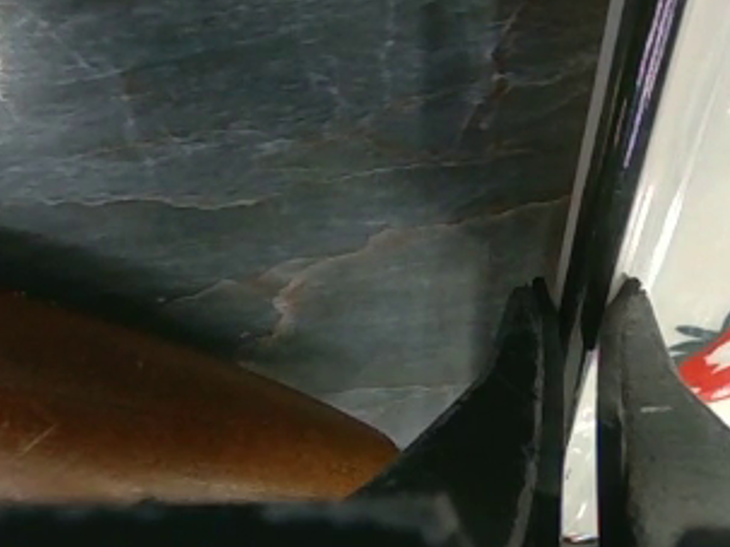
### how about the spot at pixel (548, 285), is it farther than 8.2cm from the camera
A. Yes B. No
A.

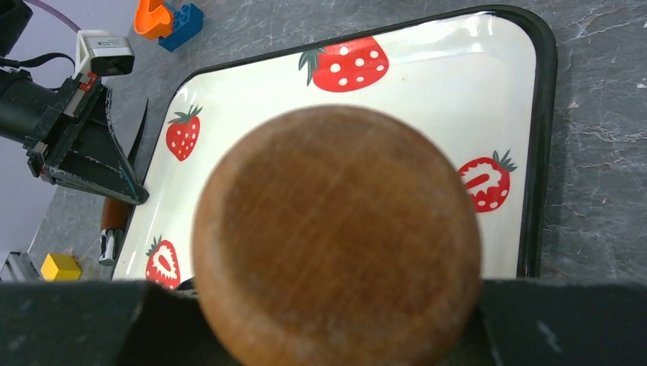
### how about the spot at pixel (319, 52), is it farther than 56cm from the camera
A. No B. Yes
A.

